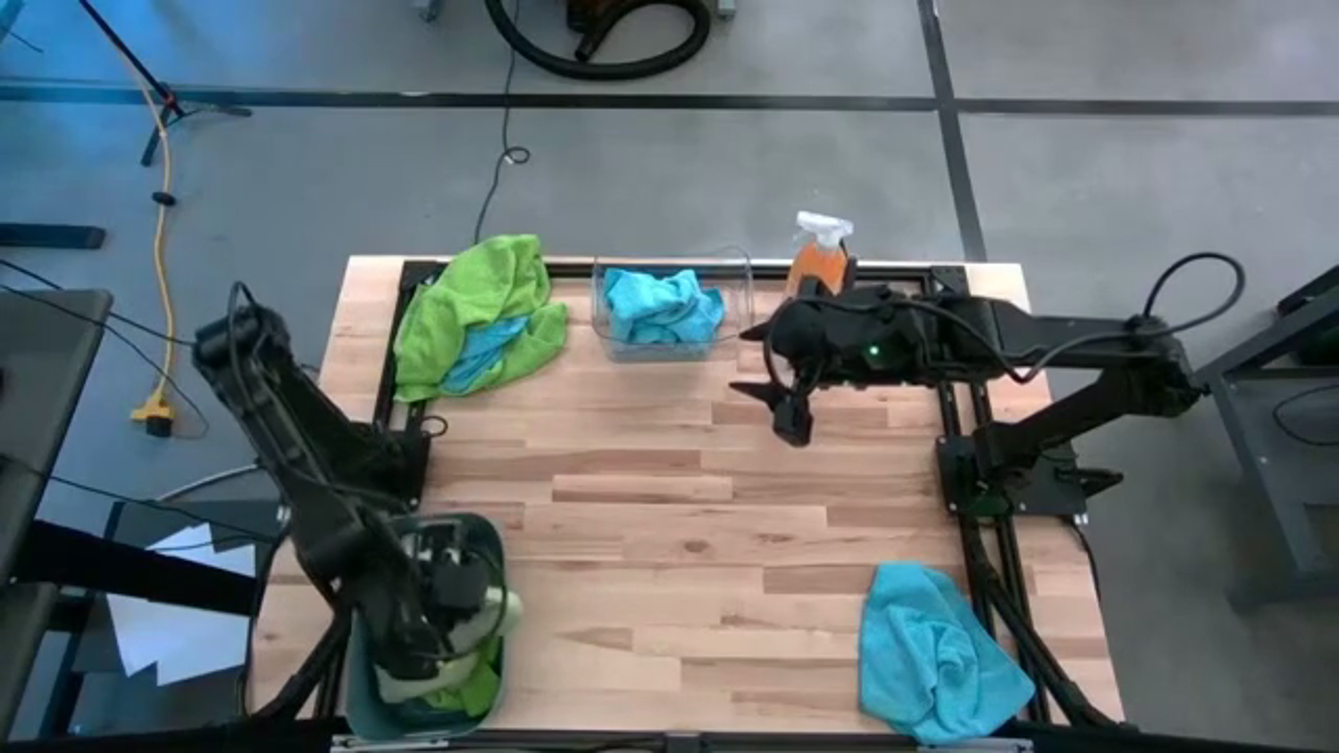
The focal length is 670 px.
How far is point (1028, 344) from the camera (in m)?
0.602
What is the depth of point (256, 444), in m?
0.639
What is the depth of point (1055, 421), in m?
0.814
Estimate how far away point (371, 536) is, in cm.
65.2
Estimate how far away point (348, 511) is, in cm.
63.9
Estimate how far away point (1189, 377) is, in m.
0.674
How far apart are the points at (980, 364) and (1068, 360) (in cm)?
10.5
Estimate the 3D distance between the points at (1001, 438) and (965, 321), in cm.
37.0
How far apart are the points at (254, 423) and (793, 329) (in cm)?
52.7
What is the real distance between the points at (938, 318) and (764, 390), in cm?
18.5
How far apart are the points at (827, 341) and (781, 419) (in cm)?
8.9
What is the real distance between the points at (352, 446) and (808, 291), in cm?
62.1
